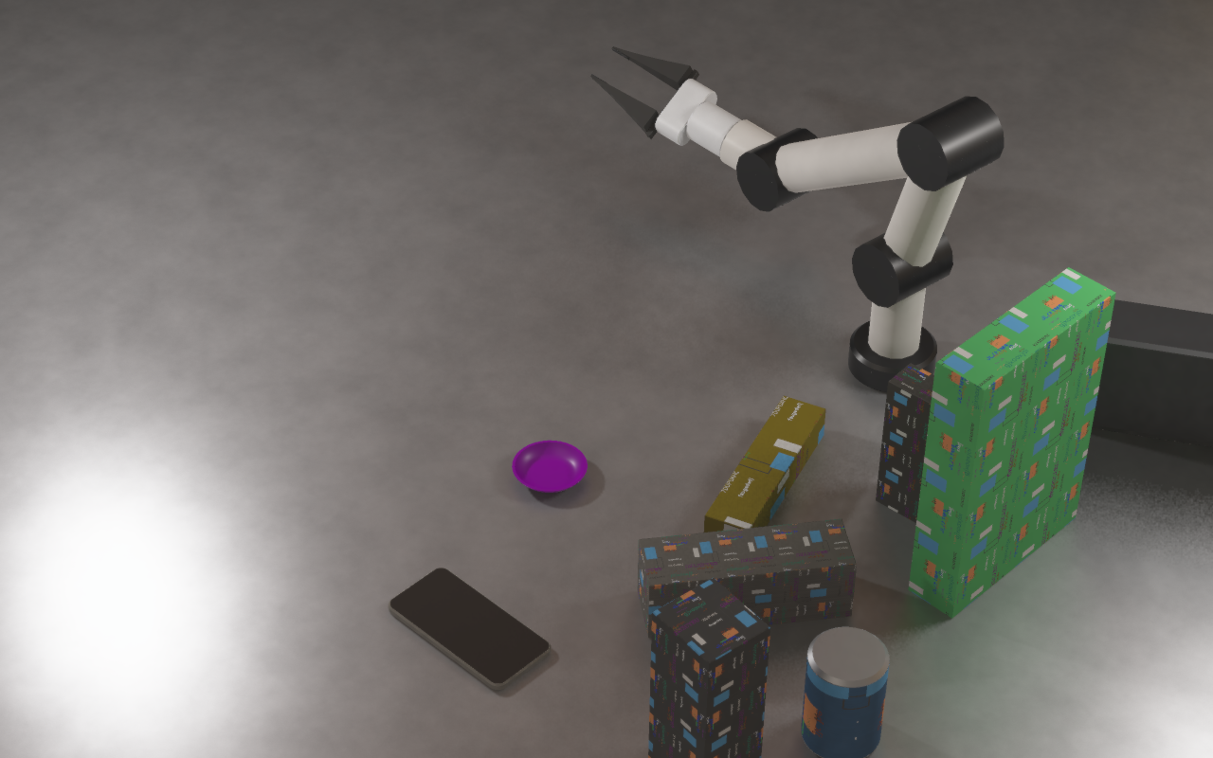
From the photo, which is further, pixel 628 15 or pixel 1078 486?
pixel 628 15

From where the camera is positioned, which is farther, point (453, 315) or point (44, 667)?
point (453, 315)

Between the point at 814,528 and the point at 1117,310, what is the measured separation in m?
0.559

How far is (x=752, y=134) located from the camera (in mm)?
2805

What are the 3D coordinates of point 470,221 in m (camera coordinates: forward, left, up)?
(2.901, 0.160, 0.185)

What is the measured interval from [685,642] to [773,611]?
291 millimetres

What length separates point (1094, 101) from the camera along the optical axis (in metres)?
3.099

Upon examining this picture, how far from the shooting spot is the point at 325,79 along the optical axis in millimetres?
3127

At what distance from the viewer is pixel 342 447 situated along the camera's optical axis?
2599 mm

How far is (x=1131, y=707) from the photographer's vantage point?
232.9cm

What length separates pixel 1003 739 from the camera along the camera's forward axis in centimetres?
229.7

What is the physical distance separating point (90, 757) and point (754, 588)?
0.641 metres

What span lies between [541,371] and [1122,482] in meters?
0.631

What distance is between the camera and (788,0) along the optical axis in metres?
3.275

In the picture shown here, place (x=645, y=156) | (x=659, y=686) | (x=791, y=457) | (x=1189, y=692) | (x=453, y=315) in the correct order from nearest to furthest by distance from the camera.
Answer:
(x=659, y=686), (x=1189, y=692), (x=791, y=457), (x=453, y=315), (x=645, y=156)

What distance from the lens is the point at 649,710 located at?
2.229 m

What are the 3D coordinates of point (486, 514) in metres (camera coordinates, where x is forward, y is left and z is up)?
(2.522, 0.122, -0.139)
